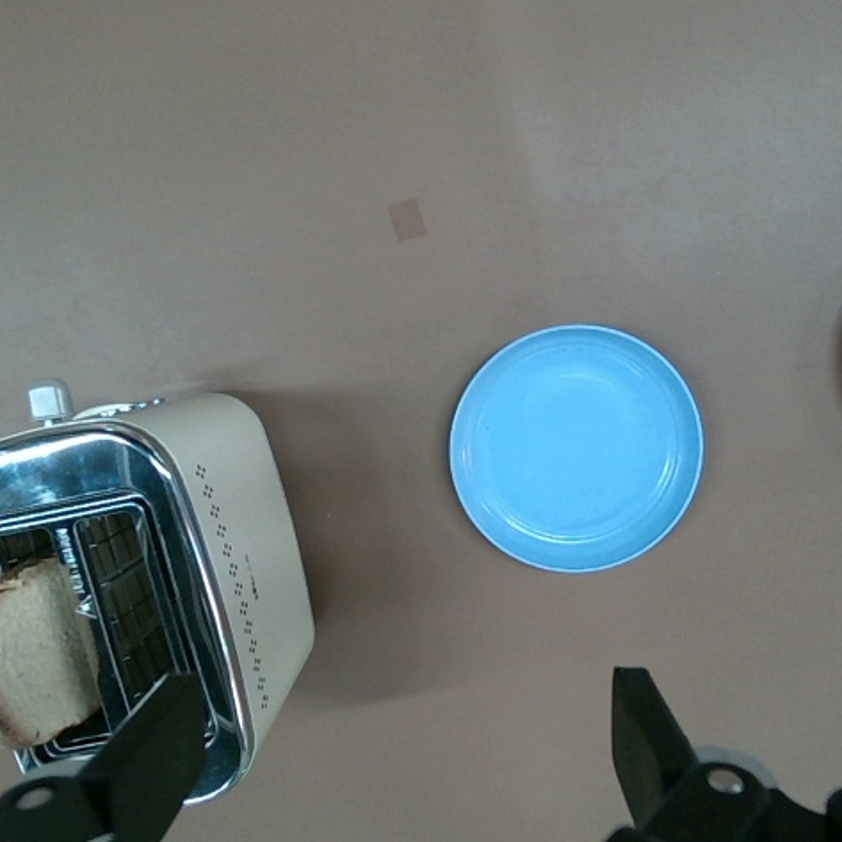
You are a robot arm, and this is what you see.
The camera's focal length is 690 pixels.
Given the fingertips' 80 centimeters straight-line range, does the bread slice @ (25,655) lie out of range? (yes/no) no
Hey, can you tell whether the gripper is left or right of the plate @ (575,431) in this picture? left
Based on this camera view, which vertical direction (up or down) moves the gripper away from the plate @ (575,431)? down
Would going 18 centimeters forward leave the gripper's fingertips short of the plate @ (575,431)? (yes/no) yes
